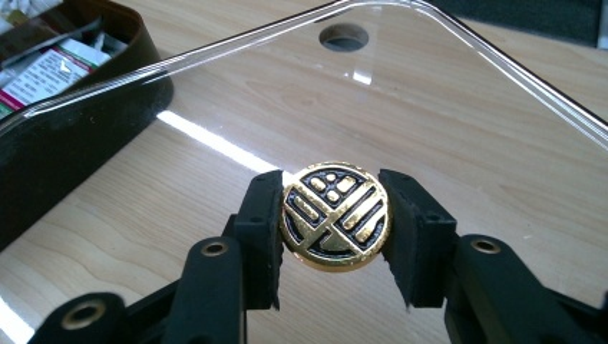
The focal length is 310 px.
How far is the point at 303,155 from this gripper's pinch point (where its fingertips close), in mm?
123

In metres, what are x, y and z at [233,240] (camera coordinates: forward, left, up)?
(0.071, 0.016, -0.016)

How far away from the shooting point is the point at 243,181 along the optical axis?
0.224 meters

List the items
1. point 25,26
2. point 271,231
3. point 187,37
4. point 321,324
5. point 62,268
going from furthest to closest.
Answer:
1. point 187,37
2. point 25,26
3. point 62,268
4. point 321,324
5. point 271,231

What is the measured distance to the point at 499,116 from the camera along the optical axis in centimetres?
24.5

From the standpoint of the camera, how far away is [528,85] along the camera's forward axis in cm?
26.3

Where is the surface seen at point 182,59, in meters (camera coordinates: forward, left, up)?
(0.301, 0.117, 0.109)

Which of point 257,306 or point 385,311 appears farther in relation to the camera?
point 385,311

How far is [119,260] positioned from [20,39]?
0.715ft

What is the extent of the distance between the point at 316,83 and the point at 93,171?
0.626 feet

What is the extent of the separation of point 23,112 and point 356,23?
29.0cm

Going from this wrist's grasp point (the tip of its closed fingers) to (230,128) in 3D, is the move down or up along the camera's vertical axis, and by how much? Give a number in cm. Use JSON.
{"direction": "up", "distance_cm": 4.2}

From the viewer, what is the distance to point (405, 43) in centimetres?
30.3

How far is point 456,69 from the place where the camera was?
0.279m

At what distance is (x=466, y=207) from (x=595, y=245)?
0.241ft

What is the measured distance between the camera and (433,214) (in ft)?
0.241

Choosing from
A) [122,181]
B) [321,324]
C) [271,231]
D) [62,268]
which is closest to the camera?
[271,231]

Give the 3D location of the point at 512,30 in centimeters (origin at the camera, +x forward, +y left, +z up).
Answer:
(30.5, -20.7, 13.9)

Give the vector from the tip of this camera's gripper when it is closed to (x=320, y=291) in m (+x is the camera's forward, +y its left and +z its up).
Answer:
(0.067, -0.001, -0.063)

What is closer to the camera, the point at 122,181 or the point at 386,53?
the point at 122,181

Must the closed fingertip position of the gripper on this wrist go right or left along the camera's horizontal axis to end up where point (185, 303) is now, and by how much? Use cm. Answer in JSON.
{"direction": "left", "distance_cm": 2.9}

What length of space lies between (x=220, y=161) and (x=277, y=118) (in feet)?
0.193

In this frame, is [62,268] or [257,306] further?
[62,268]

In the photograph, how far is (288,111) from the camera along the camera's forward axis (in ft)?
0.852

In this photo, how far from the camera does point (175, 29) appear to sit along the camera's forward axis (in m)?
0.336

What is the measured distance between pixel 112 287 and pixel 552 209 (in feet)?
0.919

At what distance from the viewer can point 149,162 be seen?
0.778 feet
